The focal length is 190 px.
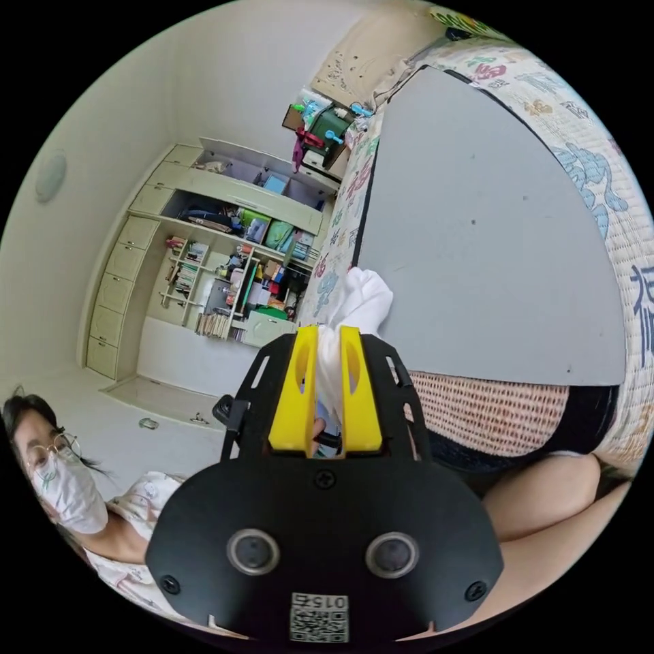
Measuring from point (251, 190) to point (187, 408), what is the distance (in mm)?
3644

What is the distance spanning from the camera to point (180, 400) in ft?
8.214

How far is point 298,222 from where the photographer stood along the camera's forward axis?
2.895m

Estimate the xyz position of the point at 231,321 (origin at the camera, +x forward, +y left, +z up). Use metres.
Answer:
(2.715, 1.392, 0.176)

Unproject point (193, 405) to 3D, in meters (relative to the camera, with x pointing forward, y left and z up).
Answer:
(2.542, 2.092, -1.169)

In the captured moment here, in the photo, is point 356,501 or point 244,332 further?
point 244,332

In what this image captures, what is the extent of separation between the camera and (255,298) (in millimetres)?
3070

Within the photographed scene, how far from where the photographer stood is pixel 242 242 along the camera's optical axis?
103.80 inches

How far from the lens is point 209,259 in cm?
296.4

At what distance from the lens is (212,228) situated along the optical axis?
247.3cm

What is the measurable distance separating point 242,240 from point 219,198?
0.892 m

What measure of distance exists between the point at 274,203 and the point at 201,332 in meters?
2.388

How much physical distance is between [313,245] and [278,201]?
98.2 centimetres

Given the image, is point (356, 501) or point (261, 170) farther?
point (261, 170)

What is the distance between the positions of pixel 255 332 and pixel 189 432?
1.762 metres

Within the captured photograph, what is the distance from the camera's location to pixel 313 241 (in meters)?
3.086

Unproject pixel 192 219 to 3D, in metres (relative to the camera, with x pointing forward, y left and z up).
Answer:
(2.347, 2.116, 1.816)

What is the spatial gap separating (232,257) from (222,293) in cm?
62.9

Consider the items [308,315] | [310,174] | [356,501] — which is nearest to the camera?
[356,501]

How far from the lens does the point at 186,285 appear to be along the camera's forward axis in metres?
2.754

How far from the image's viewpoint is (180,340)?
2.868 meters

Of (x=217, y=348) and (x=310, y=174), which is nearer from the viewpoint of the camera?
(x=310, y=174)

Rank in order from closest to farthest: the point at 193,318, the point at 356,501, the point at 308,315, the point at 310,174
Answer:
the point at 356,501, the point at 308,315, the point at 310,174, the point at 193,318
